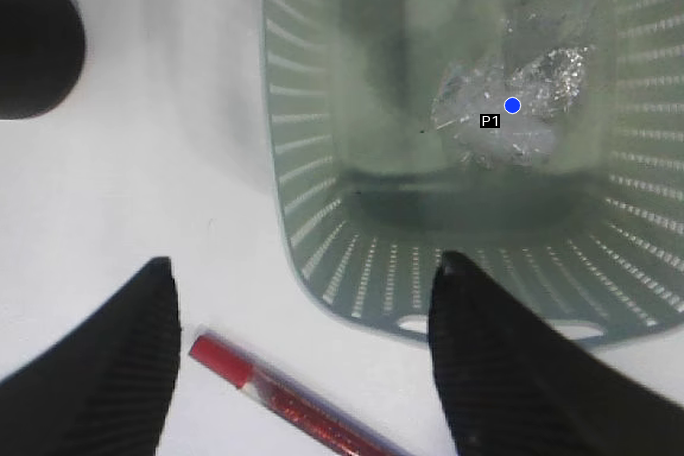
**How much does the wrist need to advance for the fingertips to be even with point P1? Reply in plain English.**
0.155 meters forward.

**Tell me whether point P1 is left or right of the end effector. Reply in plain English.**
right

